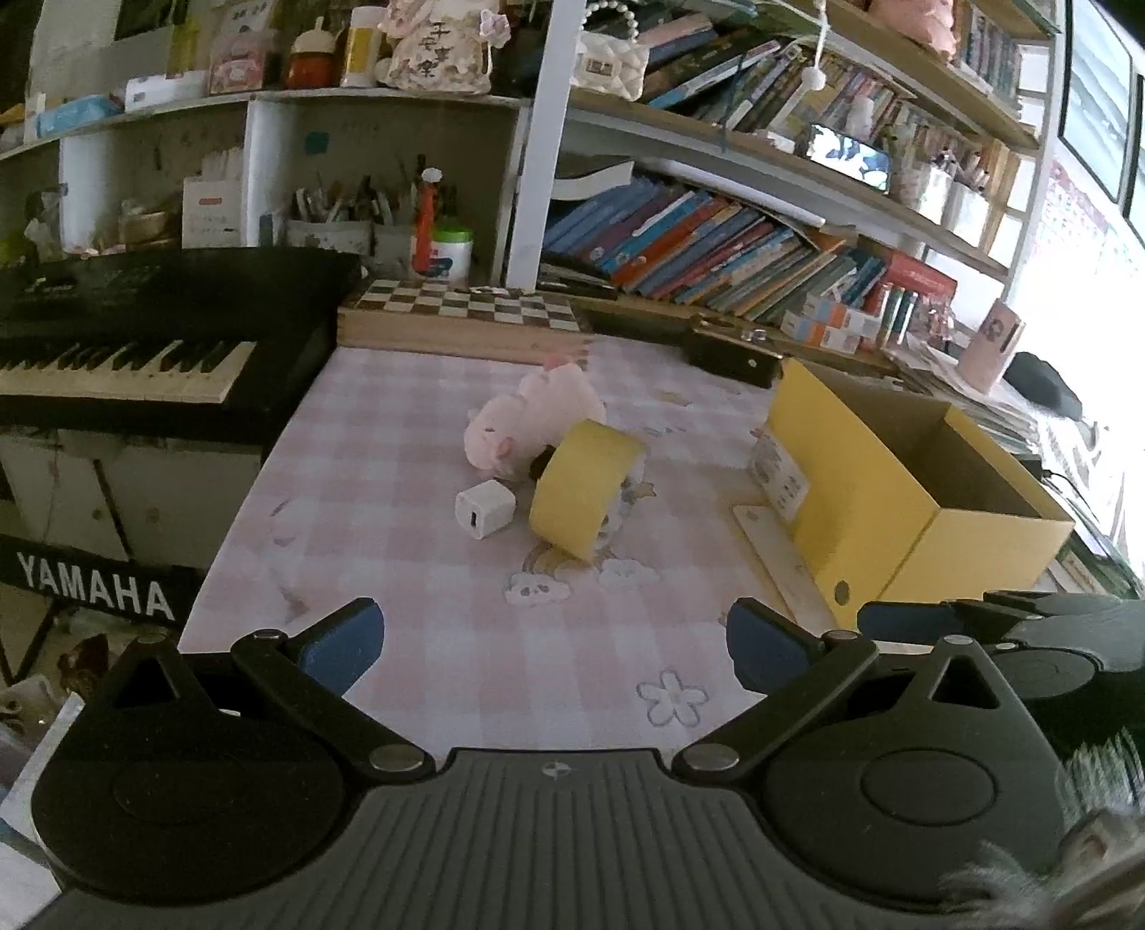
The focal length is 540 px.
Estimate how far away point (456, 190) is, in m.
0.806
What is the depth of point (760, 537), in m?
0.395
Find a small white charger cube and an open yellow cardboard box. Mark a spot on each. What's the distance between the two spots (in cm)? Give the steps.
Small white charger cube: pixel (485, 508), depth ≈ 33.1 cm
Open yellow cardboard box: pixel (881, 516), depth ≈ 29.7 cm
Gap in the image plane ≈ 25.3 cm
Depth gap = 33.1 - 29.7 = 3.4 cm
Total distance = √(gap in the image plane² + depth gap²) = √(25.3² + 3.4²) = 25.5 cm
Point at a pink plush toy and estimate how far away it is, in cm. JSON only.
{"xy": [530, 415], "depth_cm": 36.7}
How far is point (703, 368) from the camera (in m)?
0.677
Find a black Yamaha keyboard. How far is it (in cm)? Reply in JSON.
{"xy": [144, 344], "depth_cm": 45.0}
